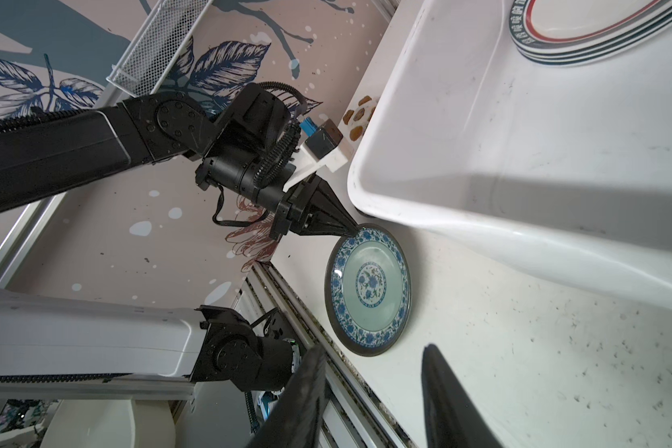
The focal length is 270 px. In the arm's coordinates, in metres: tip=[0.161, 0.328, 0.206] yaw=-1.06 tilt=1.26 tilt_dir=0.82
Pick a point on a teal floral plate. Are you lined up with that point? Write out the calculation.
Teal floral plate: at (367, 291)
Spot straight below the gripper: (545, 393)
Gap right in the image ≈ -0.174 m
Gap up in the image ≈ 0.118 m
Image right, in the arm's axes = (cos(yaw), sin(yaw)) = (cos(-1.06), sin(-1.06)) = (0.489, -0.872)
Image up, in the arm's axes = (-sin(yaw), cos(yaw)) = (0.872, 0.489)
Move = gap right × image right + gap up × image up = -0.174 × (0.489, -0.872) + 0.118 × (0.872, 0.489) = (0.018, 0.209) m
Goal = tip + move = (0.161, 0.328) + (0.018, 0.209) = (0.179, 0.537) m
Distance to move = √(0.018² + 0.209²) = 0.210 m
Lined up (within 0.02 m)? 0.210 ≥ 0.02, so no
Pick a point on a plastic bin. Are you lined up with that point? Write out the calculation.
Plastic bin: at (530, 153)
Spot straight below the gripper: (545, 393)
Gap right in the image ≈ 0.062 m, after correcting for the viewing angle (in raw pixels, the point is left of the landing spot)
Gap up in the image ≈ 0.195 m
Image right, in the arm's axes = (cos(yaw), sin(yaw)) = (cos(-1.06), sin(-1.06)) = (0.489, -0.872)
Image up, in the arm's axes = (-sin(yaw), cos(yaw)) = (0.872, 0.489)
Move = gap right × image right + gap up × image up = 0.062 × (0.489, -0.872) + 0.195 × (0.872, 0.489) = (0.200, 0.041) m
Goal = tip + move = (0.161, 0.328) + (0.200, 0.041) = (0.361, 0.369) m
Distance to move = √(0.200² + 0.041²) = 0.204 m
Lined up (within 0.02 m)? 0.204 ≥ 0.02, so no
